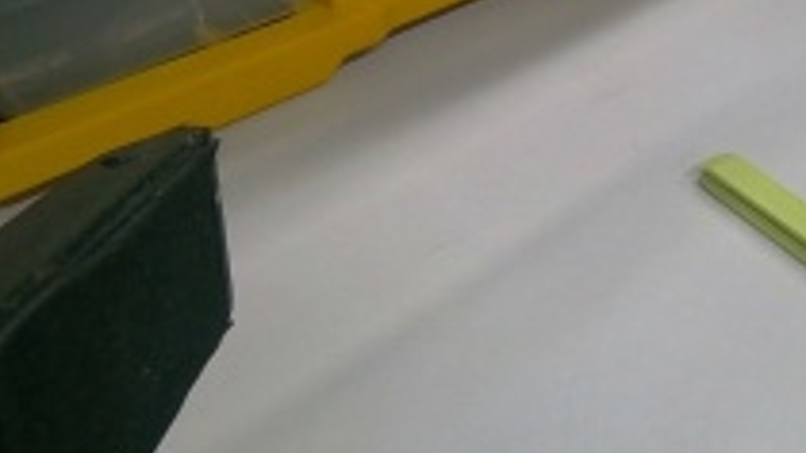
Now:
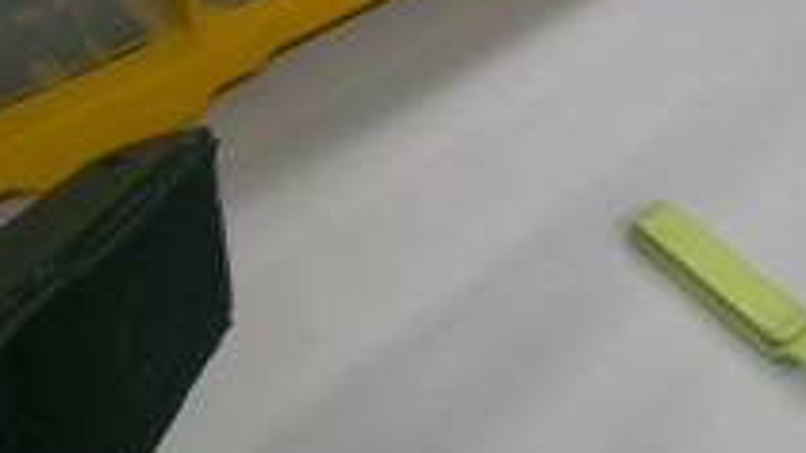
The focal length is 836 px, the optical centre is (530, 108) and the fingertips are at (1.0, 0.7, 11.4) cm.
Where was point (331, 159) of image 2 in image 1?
[443, 116]
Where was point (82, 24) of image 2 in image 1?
[235, 0]
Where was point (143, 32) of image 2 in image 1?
[288, 6]
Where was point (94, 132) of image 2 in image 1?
[249, 83]
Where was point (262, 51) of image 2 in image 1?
[382, 30]
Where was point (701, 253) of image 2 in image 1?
[763, 191]
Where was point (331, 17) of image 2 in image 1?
[438, 6]
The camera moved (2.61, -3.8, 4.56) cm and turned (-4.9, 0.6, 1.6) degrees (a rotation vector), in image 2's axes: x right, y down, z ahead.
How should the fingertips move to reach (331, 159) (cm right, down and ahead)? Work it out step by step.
Match in image 1: (443, 116)
Lens distortion: small
Without the rotation = (443, 116) rotated by (4.9, -0.6, -1.6) degrees = (433, 47)
Disparity in y = 47 - 159 = -112 px
Pixels from centre = 47 - 108 = -61 px
Depth = (focal length * move down - pixels from centre * move ahead) / disparity = (836 * (-3.8) - (-61) * 4.56) / (-112) = (-3176.8 - (-278.16)) / (-112) = -2898.64 / (-112) = 25.9 cm
Right of the camera = (x - centre x) * depth / focal length = (331 - 530) * 25.9 / 836 = -6.2 cm
Down from the camera = (y - centre y) * depth / focal length = (159 - 108) * 25.9 / 836 = 1.6 cm
From the fingertips = (right, down, depth) - fingertips = (-6.2, 1.6, 25.9) - (1.0, 0.7, 11.4) = (-7.2, 0.9, 14.5) cm
Between the fingers? no
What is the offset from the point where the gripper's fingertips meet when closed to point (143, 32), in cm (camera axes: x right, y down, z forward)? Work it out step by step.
Match in image 1: (288, 6)
Lens distortion: small
Without the rotation = (288, 6) rotated by (4.9, -0.6, -1.6) degrees = (271, -61)
Disparity in x = 271 - 143 = 128 px
Pixels from centre = 271 - 530 = -259 px
Depth = (focal length * move right - pixels from centre * move ahead) / disparity = (836 * 2.61 - (-259) * 4.56) / 128 = (2181.96 - (-1181.04)) / 128 = 3363 / 128 = 26.3 cm
Right of the camera = (x - centre x) * depth / focal length = (143 - 530) * 26.3 / 836 = -12.2 cm
Down from the camera = (y - centre y) * depth / focal length = (32 - 108) * 26.3 / 836 = -2.4 cm
From the fingertips = (right, down, depth) - fingertips = (-12.2, -2.4, 26.3) - (1.0, 0.7, 11.4) = (-13.2, -3.1, 14.9) cm
Between the fingers? no
